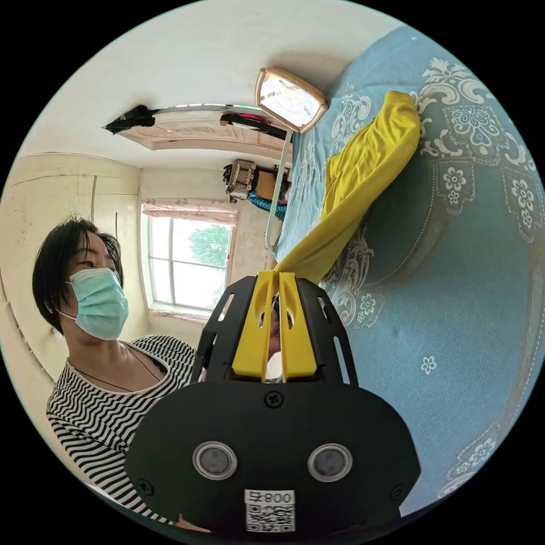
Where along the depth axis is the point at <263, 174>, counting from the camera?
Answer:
215.8 cm or so.
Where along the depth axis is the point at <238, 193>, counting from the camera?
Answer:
221.1 cm or so.
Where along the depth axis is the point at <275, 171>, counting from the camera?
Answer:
217.8 cm or so.
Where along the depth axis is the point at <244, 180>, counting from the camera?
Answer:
203.4 cm or so.
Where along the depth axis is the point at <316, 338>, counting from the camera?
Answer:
7.1 cm or so.
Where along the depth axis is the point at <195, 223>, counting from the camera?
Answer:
316.2 cm or so.
